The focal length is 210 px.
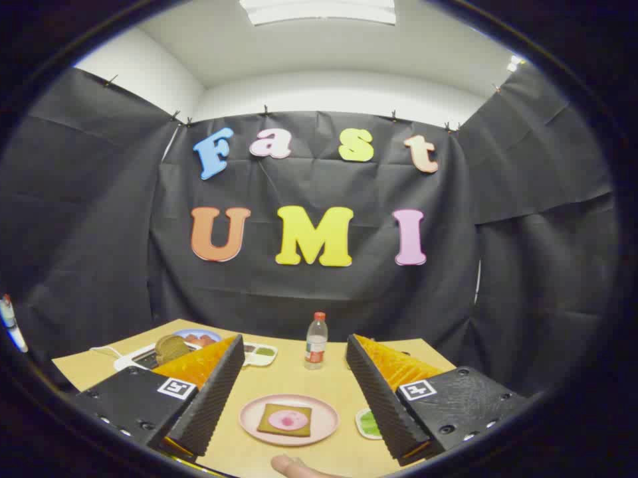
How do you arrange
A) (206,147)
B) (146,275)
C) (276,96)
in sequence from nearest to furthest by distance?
(146,275), (206,147), (276,96)

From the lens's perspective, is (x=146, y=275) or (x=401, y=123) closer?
(x=146, y=275)

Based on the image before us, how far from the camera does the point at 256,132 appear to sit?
104.8 cm

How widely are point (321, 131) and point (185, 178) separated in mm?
818

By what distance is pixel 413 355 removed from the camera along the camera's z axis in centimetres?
62.7

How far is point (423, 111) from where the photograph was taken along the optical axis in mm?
1082

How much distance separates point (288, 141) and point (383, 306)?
1.09 m

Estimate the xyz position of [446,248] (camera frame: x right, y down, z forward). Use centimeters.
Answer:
(65.8, 5.2, 96.3)

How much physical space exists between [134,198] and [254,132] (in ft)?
2.58

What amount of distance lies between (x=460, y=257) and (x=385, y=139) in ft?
2.77

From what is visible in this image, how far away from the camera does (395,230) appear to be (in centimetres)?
98.9

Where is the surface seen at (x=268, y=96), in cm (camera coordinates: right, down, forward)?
(-32.3, -113.8, 112.6)

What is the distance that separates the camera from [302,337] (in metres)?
0.92

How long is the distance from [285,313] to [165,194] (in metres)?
0.95

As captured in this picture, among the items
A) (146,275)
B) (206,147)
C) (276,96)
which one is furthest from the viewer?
(276,96)

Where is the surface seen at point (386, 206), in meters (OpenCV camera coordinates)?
(0.333, -0.182, 1.008)

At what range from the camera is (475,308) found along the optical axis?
87.1cm

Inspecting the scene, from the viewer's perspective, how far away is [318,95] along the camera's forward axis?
1112mm

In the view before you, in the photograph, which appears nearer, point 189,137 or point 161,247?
point 161,247

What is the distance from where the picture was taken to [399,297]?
96.0 cm

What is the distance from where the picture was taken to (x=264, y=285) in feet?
3.12

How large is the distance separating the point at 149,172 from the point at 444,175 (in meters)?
1.65
